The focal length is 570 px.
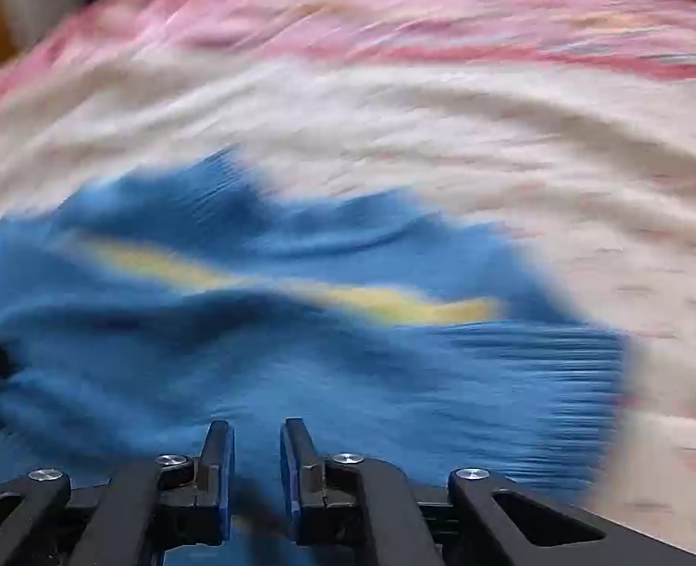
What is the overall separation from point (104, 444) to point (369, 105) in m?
0.34

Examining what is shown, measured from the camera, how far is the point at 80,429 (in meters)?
0.20

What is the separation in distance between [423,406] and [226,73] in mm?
452

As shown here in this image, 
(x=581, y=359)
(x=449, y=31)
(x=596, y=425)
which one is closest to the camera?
(x=596, y=425)

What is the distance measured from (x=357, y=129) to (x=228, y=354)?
25.1 centimetres

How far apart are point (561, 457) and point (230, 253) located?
0.20m

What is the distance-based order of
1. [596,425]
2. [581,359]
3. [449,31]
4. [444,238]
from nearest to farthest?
[596,425], [581,359], [444,238], [449,31]

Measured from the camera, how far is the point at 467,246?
276 mm

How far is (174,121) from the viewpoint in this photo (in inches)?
18.00

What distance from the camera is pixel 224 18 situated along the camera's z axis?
29.22 inches

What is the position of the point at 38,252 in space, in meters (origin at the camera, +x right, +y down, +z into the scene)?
(-0.172, -0.018, 0.287)

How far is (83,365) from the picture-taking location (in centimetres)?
22.3

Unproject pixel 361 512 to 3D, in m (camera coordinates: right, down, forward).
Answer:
(0.003, 0.034, 0.081)

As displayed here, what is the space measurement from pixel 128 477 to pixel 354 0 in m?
0.76

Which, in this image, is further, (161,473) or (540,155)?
(540,155)

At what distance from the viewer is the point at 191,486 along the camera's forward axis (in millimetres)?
93

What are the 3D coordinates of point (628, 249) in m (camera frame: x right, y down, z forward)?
(0.156, -0.019, 0.290)

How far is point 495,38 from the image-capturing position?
1.798 ft

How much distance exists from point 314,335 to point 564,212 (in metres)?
0.18

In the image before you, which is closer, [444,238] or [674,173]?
[444,238]

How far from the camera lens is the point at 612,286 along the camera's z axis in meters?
0.27

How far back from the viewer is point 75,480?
19.6 cm

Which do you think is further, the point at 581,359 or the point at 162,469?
the point at 581,359
